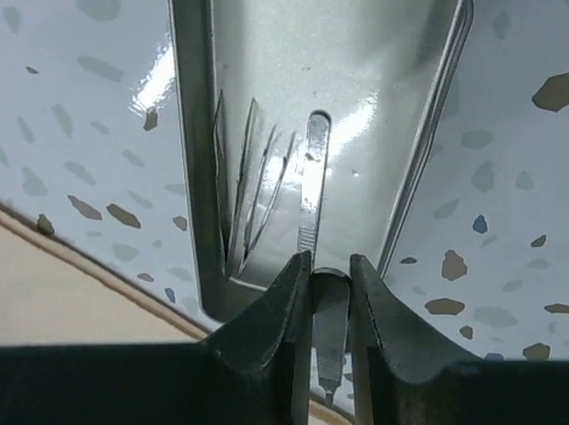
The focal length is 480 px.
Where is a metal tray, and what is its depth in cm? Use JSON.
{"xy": [306, 12], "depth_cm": 16.3}
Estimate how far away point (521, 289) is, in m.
0.24
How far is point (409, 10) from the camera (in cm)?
15.6
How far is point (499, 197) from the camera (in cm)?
20.2
